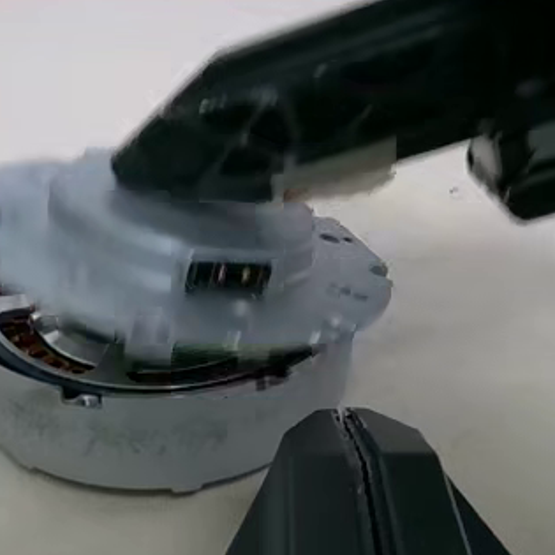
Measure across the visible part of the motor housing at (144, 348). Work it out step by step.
Real span ≈ 5.9 cm
Endpoints: (107, 486), (185, 202)
Span in pixels = sqrt((185 - 107)^2 + (486 - 202)^2) = 295 px
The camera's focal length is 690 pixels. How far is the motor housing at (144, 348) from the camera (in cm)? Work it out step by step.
Depth = focal length * real span / span in pixels = 690 * 5.9 / 295 = 13.8 cm
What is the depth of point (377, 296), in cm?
14.5
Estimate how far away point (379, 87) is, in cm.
11.4
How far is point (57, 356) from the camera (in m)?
0.14
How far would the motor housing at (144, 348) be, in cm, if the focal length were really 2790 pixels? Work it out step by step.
Depth = focal length * real span / span in pixels = 2790 * 5.9 / 295 = 55.8 cm
